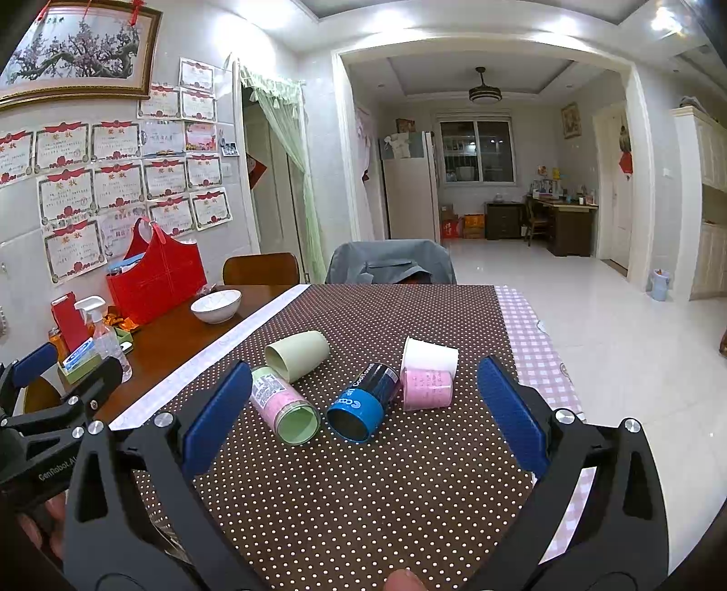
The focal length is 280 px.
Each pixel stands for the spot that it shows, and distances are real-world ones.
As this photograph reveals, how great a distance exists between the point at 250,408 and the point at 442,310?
48.7 centimetres

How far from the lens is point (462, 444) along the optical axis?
0.979 ft

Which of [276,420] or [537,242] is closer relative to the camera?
[276,420]

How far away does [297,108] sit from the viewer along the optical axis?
2.082 m

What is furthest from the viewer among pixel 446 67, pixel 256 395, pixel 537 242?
pixel 537 242

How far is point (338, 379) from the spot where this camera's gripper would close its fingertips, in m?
0.362

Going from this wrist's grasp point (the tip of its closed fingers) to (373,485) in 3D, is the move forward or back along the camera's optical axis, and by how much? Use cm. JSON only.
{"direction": "forward", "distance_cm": 13.1}

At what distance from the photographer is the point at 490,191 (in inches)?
174.40

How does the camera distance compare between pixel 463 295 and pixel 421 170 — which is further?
pixel 421 170

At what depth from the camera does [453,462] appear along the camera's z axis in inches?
10.82

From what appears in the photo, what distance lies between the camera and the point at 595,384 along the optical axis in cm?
107.3

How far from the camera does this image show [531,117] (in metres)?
3.664

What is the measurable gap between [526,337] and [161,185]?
4.799 ft

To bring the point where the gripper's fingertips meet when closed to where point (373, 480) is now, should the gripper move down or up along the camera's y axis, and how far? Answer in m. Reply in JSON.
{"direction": "down", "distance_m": 0.195}

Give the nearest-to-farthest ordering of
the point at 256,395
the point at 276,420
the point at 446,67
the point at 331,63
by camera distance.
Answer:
the point at 276,420 → the point at 256,395 → the point at 331,63 → the point at 446,67

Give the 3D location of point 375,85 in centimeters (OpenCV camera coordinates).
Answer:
(15.1, -272.0, 321.0)

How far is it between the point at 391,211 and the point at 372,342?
352.9cm

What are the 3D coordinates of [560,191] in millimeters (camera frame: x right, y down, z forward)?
(3361, -1552, 3796)

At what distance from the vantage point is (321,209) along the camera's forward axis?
2488 mm

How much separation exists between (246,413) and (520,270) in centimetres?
317.1

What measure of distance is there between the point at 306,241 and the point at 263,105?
1.313 meters

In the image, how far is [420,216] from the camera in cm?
380.0

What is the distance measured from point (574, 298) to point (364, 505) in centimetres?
261.0

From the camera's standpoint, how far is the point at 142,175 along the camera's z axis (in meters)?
0.870

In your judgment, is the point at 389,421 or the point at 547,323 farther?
the point at 547,323

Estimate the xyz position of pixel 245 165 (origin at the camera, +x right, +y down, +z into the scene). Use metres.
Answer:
(-0.761, -0.742, 1.573)

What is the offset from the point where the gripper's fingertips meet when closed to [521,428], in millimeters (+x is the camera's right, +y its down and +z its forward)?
(50, 11, -58)
